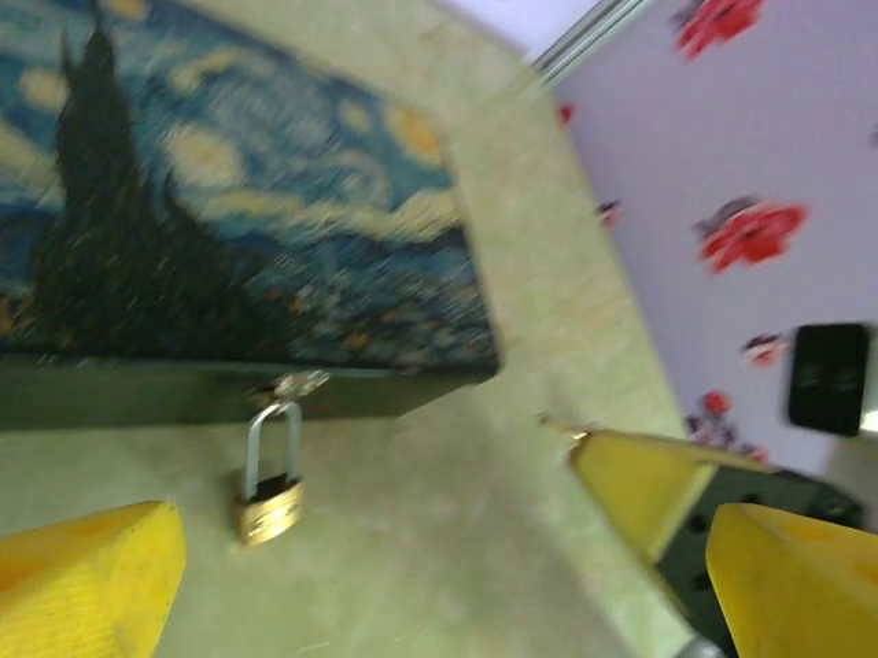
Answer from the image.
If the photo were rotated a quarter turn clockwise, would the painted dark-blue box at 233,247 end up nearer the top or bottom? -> top
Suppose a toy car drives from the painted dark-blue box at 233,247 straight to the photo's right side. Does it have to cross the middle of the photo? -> yes
